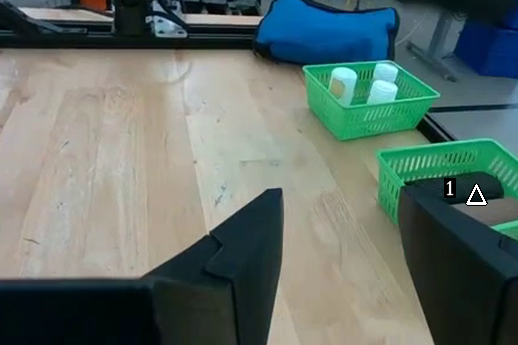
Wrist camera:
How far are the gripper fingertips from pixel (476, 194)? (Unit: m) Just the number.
0.310

